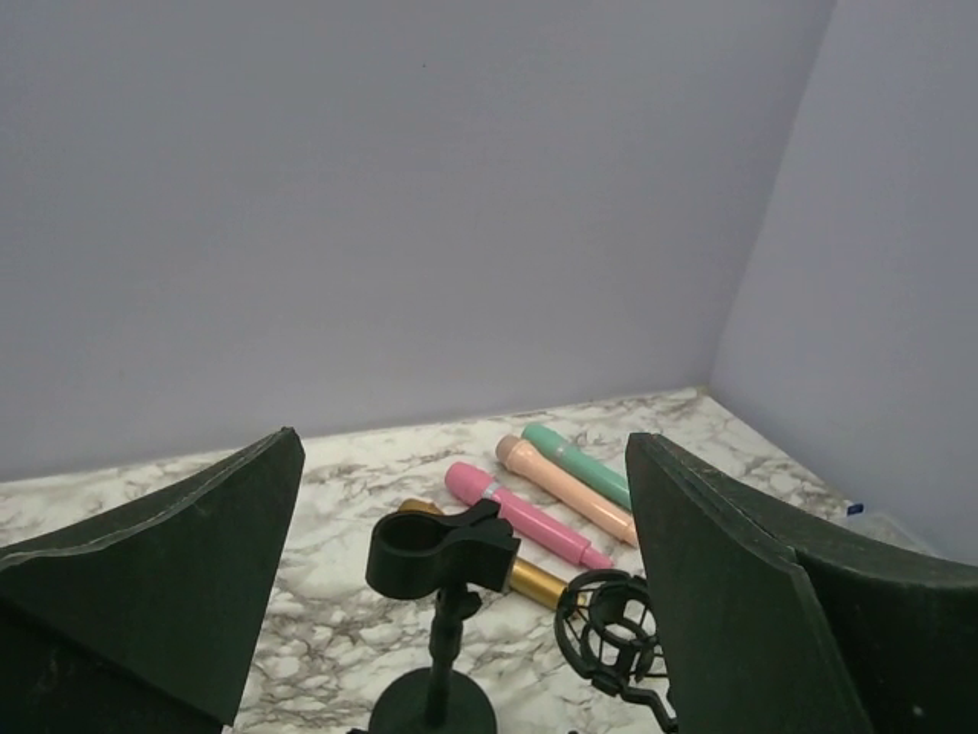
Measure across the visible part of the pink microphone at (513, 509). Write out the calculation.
Real size ≈ 23.2 cm
Edges: (446, 472), (612, 564)
Apparent size = √((612 - 446)² + (564 - 472)²) = 190 px
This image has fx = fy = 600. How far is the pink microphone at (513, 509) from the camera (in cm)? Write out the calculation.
Depth = focal length · real size / apparent size = 600 · 23.2 / 190 = 73.3 cm
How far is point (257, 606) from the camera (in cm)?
12.3
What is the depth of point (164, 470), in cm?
75.1
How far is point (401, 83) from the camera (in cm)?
67.8
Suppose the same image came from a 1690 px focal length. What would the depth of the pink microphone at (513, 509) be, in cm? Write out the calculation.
Depth = focal length · real size / apparent size = 1690 · 23.2 / 190 = 206.4 cm
